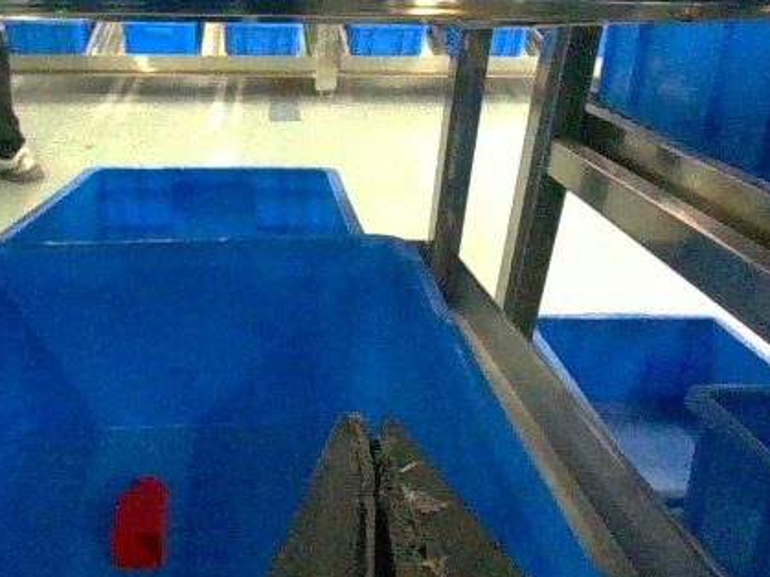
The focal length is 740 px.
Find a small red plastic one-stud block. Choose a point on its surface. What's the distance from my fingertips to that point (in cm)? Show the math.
Where the fingertips would meet: pixel (362, 447), depth ≈ 10.1 cm
Small red plastic one-stud block: pixel (142, 511), depth ≈ 48.1 cm
Forward = object depth − fingertip depth = 48.1 − 10.1 = 38.0 cm
Right of the fingertips ≈ -10.9 cm
Down from the fingertips ≈ 12.8 cm
Straight-line distance = √(forward² + right² + down²) = √(38.0² + (-10.9)² + 12.8²) = 41.6 cm
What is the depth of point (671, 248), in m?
0.65
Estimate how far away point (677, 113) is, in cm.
78.4
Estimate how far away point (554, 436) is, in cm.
62.2
